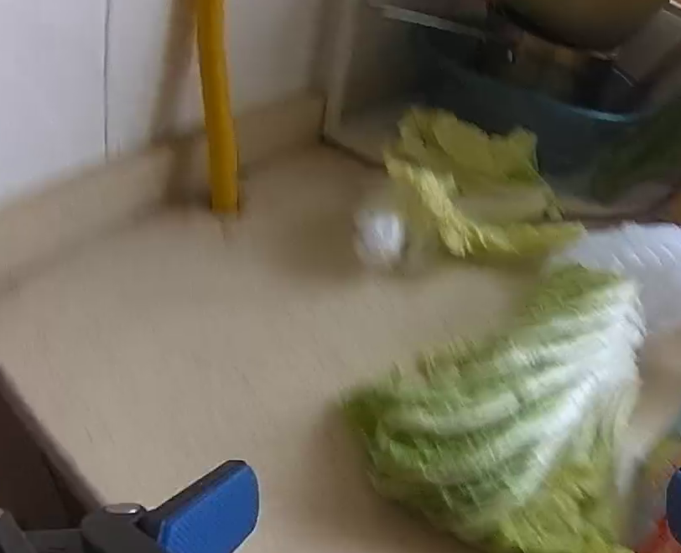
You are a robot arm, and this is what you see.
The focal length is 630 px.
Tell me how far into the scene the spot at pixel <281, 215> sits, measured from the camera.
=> ~42.9 centimetres
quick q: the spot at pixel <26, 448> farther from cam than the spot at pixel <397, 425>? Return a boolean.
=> True
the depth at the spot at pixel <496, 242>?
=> ~41.2 centimetres
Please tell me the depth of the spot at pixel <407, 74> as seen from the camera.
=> ~55.6 centimetres
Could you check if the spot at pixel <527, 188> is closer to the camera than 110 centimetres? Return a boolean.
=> True
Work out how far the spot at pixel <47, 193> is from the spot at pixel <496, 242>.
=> ~29.0 centimetres
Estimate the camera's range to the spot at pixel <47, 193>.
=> ~34.7 centimetres
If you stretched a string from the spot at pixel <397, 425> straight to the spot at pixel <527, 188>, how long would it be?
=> ~26.1 centimetres
